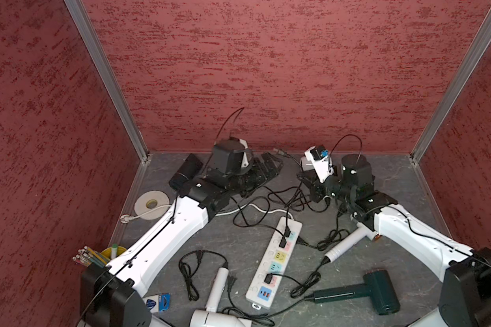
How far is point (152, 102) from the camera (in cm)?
106.8
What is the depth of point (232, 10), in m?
0.814
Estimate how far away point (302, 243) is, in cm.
95.1
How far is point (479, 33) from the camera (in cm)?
86.6
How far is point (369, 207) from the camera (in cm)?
61.9
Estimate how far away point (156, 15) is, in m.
0.832
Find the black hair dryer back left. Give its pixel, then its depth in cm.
(181, 179), 107.4 cm
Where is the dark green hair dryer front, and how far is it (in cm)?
(377, 283), 83.5 cm
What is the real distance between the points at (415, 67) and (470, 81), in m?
0.188
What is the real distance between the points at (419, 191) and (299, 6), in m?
0.803
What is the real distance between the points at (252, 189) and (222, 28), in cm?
51.0
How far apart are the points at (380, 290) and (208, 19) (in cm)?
93.1
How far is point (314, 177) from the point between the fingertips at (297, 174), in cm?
9.0
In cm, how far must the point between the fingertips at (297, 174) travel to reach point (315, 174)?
9.9
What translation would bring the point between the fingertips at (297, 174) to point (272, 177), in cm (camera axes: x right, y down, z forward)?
-7.7, 1.1, -14.6
